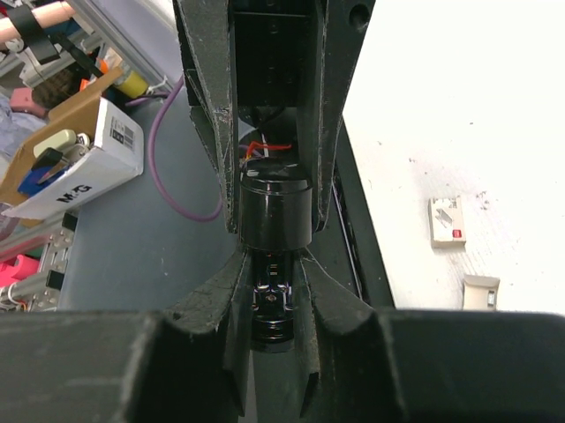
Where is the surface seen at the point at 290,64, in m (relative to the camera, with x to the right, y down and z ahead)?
(0.004, -0.070, 0.166)

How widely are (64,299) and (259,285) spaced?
603mm

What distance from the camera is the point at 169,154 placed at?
64.9 centimetres

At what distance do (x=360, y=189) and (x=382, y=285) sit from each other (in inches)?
4.98

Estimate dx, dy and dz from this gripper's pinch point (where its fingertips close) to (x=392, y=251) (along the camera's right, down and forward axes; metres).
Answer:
(0.125, 0.027, 0.231)

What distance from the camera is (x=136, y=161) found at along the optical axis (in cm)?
64.9

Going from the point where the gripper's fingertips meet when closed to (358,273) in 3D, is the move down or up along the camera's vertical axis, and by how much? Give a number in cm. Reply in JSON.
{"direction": "down", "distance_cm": 5.2}

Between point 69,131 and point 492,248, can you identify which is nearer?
point 492,248

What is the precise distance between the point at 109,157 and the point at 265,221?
56.1 centimetres

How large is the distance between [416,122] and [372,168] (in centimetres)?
8.2

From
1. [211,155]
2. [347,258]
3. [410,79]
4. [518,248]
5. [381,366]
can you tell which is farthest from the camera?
[410,79]

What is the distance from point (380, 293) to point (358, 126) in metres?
0.235

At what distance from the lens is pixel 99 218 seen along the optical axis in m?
0.653

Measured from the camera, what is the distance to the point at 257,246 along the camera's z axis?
122 mm

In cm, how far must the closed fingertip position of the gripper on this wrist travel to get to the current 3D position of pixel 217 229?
37.1

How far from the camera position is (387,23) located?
0.558m

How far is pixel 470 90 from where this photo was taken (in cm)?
43.1

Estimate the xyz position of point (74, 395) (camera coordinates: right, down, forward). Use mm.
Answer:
(-17, 15, 29)

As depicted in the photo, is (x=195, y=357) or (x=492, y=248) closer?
(x=195, y=357)

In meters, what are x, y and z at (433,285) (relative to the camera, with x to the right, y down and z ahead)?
(0.152, 0.076, 0.345)

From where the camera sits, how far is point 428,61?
1.581ft

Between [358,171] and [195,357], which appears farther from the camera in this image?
[358,171]

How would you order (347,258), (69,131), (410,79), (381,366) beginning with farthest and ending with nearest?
(69,131) → (410,79) → (347,258) → (381,366)

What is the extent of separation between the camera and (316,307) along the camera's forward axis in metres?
0.082

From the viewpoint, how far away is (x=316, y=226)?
138mm

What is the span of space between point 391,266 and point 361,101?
0.255m

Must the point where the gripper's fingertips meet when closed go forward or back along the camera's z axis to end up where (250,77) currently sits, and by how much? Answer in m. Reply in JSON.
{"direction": "forward", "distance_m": 0.021}
